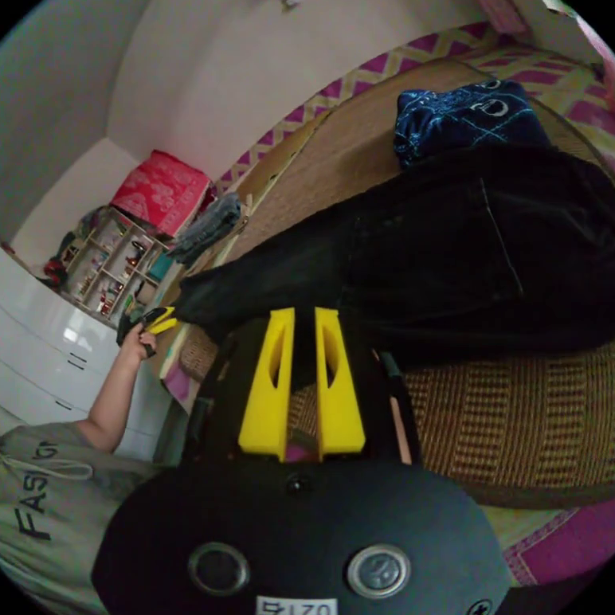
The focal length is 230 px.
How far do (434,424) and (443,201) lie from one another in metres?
0.252

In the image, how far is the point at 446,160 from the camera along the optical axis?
0.252 m

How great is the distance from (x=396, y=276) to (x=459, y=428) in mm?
167

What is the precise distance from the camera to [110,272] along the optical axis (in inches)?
91.91

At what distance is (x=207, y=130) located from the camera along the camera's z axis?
205.2 cm

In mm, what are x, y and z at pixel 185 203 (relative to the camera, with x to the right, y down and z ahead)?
(-1620, -1385, 2610)

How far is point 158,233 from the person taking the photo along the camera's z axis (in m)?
2.547

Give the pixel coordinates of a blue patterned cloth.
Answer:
[463, 118]

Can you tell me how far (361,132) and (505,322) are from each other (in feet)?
2.741

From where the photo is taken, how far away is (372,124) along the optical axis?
655mm

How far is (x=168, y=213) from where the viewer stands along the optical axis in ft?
8.254

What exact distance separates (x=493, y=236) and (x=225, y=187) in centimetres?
338.1

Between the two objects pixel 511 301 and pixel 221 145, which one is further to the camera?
pixel 221 145

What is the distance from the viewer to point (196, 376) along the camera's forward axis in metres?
0.514

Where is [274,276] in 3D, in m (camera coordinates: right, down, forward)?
(-0.067, -0.063, 0.453)

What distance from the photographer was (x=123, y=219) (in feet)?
7.899

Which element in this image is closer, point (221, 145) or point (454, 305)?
point (454, 305)
